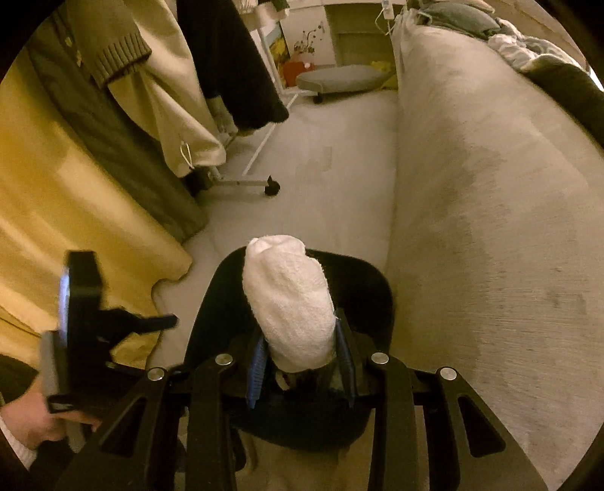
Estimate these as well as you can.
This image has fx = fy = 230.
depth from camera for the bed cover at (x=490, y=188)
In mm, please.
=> I'd say 108 millimeters.
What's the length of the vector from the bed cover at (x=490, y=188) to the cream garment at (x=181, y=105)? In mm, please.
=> approx 453 millimeters
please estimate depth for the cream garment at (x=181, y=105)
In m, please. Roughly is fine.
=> 0.31 meters or so.
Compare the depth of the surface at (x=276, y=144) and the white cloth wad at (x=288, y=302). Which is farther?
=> It's the surface at (x=276, y=144).
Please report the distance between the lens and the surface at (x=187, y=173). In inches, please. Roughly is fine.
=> Estimated at 17 inches.
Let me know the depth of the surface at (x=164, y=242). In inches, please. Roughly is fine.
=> 21 inches, roughly.
